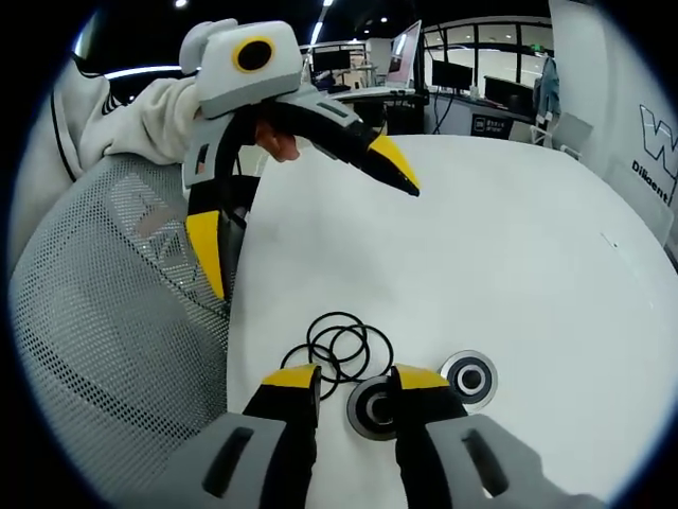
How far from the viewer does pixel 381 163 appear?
0.473 ft

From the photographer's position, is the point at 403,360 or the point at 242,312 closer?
the point at 403,360

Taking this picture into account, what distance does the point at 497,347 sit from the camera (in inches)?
5.26

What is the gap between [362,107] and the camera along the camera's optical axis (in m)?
2.657

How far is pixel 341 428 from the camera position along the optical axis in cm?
11.1

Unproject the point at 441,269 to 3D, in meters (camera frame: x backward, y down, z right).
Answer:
(-0.191, 0.008, 0.083)

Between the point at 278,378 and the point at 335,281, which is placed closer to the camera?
the point at 278,378

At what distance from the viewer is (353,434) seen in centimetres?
10.8

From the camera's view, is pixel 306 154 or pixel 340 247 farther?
pixel 306 154

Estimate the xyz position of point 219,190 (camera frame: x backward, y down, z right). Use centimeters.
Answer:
(-11.1, -4.1, -7.6)

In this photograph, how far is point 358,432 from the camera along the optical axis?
96mm

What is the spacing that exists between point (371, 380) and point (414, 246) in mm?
139

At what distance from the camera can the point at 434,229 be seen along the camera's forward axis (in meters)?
0.231

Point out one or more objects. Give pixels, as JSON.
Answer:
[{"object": "grey mesh chair", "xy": [117, 318]}]

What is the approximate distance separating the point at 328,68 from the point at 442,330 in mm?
3545

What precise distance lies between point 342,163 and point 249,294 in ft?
0.948

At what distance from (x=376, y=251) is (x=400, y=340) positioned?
0.304 ft

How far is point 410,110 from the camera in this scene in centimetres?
206.8
